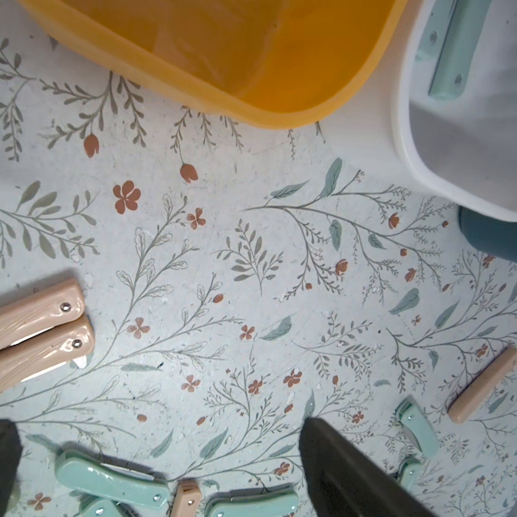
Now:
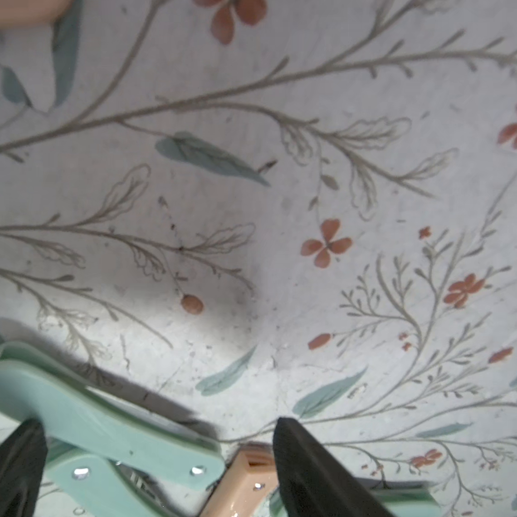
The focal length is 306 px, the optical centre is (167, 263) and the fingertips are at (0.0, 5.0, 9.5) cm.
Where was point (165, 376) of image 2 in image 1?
[134, 452]
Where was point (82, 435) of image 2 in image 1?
[100, 488]
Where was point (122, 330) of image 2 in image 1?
[113, 435]
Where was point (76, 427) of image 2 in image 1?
[98, 485]
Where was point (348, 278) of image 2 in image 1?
[203, 393]
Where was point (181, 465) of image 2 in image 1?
[148, 495]
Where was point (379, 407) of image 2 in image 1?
[242, 445]
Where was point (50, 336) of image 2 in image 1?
[83, 444]
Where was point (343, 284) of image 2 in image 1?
[202, 396]
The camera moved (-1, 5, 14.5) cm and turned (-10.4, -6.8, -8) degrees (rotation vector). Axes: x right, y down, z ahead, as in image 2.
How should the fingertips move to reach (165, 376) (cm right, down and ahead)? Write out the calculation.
In image 1: (134, 452)
Lens distortion: small, but non-square pixels can throw off triangulation
Estimated depth ≈ 10.2 cm
Right of the camera ≈ -0.1 cm
Down from the camera ≈ 3.5 cm
From the fingertips = (right, down, depth) − fingertips = (-0.1, 3.5, 10.2) − (0.0, 5.0, 9.5) = (-0.1, -1.5, 0.7) cm
Between the fingers? maybe
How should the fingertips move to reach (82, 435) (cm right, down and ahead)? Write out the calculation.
In image 1: (100, 488)
Lens distortion: small, but non-square pixels can throw off triangulation
Estimated depth ≈ 10.2 cm
Right of the camera ≈ -2.8 cm
Down from the camera ≈ 5.4 cm
From the fingertips = (right, down, depth) − fingertips = (-2.8, 5.4, 10.2) − (0.0, 5.0, 9.5) = (-2.8, 0.4, 0.7) cm
Between the fingers? maybe
